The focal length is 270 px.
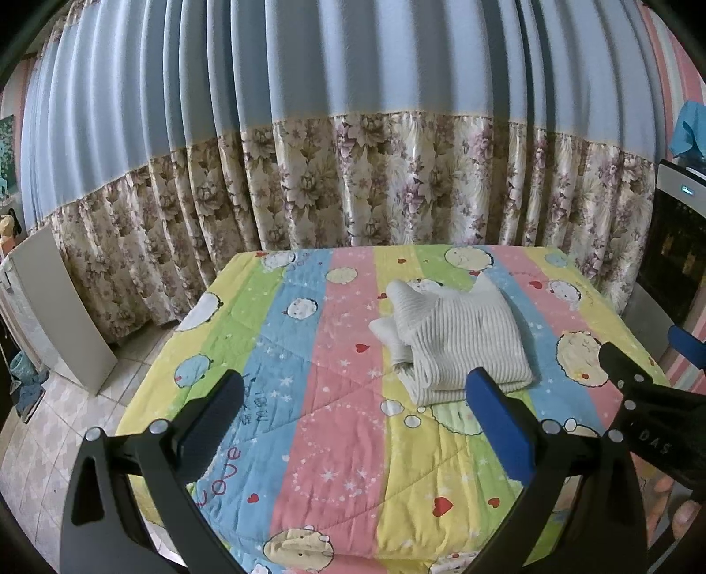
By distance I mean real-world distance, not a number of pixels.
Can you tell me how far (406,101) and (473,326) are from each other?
0.703 m

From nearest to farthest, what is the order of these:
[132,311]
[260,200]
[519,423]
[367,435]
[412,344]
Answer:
[519,423] < [367,435] < [412,344] < [260,200] < [132,311]

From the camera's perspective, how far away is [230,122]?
0.757 metres

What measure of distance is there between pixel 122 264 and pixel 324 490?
1612 mm

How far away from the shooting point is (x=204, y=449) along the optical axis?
0.069m

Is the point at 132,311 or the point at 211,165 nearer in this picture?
the point at 211,165

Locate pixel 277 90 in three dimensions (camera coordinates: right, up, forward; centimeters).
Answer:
(-23.8, 62.8, 66.1)

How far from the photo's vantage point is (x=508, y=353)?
0.330m

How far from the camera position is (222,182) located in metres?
0.865

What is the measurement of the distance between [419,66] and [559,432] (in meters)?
0.903

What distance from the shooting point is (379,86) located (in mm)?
710

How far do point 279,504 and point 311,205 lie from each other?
0.890m

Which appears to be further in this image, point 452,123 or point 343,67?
point 452,123

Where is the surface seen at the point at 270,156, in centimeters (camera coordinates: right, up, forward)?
(-30.0, 48.1, 86.3)

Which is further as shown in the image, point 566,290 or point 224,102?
point 224,102

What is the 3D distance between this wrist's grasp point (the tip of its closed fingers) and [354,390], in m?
0.267

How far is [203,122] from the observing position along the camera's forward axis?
0.723 meters

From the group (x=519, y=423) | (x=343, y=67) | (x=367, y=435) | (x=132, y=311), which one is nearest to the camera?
(x=519, y=423)

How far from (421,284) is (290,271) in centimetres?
33.3

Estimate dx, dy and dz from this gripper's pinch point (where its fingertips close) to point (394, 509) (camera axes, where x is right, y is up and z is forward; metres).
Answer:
(0.045, -0.202, 0.089)

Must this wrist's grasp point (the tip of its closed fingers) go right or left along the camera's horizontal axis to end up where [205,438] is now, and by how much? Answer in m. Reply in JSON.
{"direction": "left", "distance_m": 0.049}

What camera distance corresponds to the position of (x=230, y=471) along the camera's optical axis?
0.257 meters

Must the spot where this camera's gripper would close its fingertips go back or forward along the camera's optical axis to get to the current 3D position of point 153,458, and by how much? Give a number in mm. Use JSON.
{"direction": "back", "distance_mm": 82}

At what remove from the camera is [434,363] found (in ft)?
1.061

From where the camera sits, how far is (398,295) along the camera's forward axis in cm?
41.1

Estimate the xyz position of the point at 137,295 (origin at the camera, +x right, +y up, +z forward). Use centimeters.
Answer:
(-131.1, -3.5, 126.9)

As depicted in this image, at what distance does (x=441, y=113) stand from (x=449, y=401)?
840mm
